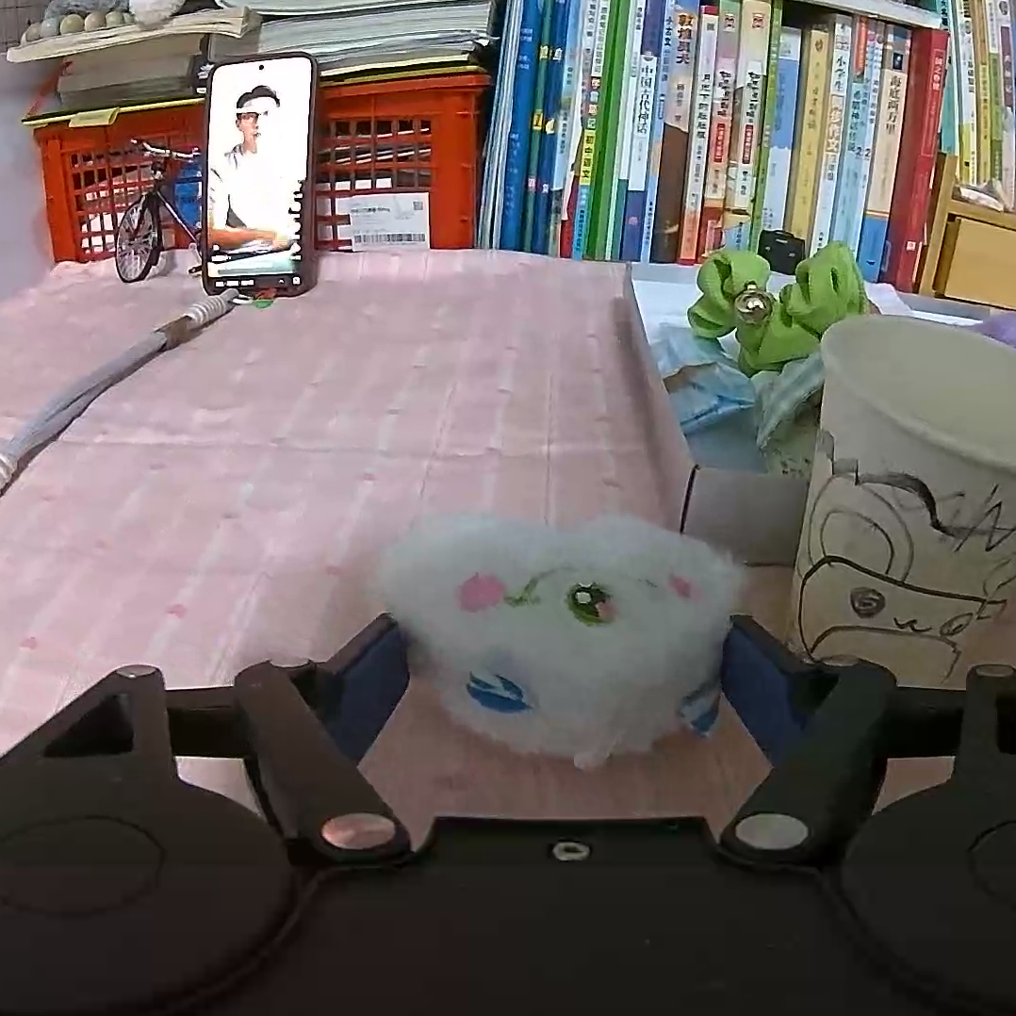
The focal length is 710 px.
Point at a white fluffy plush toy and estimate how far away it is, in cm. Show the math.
Location: (576, 644)
Edge pixels: (410, 642), (722, 642)
Size in pixels = 722 - 410 = 312 px
Physical size: about 6.4 cm
Distance from the camera = focal length * physical size / size in pixels = 710 * 6.4 / 312 = 14.6 cm
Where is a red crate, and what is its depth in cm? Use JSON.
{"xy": [387, 138], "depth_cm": 44.8}
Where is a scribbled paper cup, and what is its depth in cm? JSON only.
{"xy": [958, 452], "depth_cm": 12.0}
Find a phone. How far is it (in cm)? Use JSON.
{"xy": [256, 184], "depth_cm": 40.3}
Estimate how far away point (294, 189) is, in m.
0.408
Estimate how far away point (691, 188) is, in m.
0.523
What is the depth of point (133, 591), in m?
0.187
